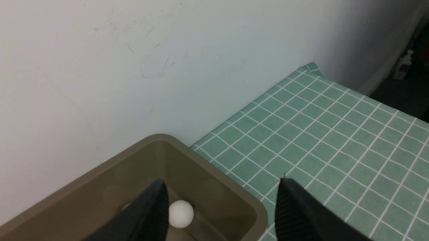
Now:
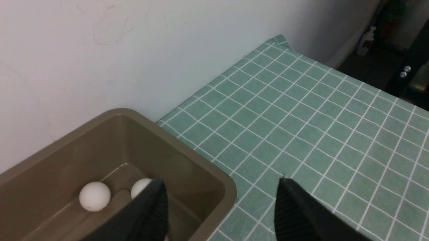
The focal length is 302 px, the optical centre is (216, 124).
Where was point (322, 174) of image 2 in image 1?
[355, 203]
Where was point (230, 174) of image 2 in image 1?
[261, 199]
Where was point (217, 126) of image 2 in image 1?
[249, 151]
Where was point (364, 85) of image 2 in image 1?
[398, 113]
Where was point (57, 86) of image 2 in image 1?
[107, 115]
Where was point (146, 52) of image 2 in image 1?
[185, 83]
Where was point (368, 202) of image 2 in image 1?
[403, 234]
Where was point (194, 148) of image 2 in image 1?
[226, 172]
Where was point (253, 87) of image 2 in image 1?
[284, 114]
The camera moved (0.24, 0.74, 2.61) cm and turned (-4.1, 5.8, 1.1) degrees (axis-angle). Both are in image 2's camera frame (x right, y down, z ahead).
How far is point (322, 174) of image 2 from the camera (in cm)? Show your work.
In image 1: (355, 203)
Lens distortion: small
Corrected for the turn = (355, 203) rotated by (4.1, -5.8, -1.1) degrees = (319, 175)
Disparity in x = 319 - 322 = -3 px, too small to triangulate
Depth by eye ≈ 52.5 cm
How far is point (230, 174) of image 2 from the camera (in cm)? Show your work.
In image 1: (261, 199)
Lens distortion: small
Corrected for the turn = (261, 199) rotated by (4.1, -5.8, -1.1) degrees = (231, 175)
Disparity in x = 231 - 230 = 1 px, too small to triangulate
Depth by eye ≈ 50.3 cm
